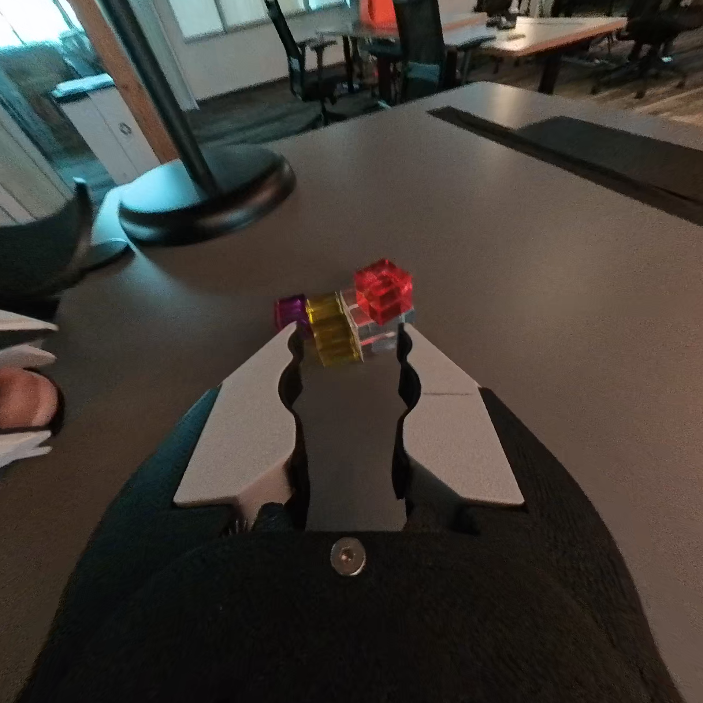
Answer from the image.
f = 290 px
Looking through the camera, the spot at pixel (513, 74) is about 3.67 m away.
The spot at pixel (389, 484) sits 0.16 m from the camera.
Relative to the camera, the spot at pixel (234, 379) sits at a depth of 0.10 m.
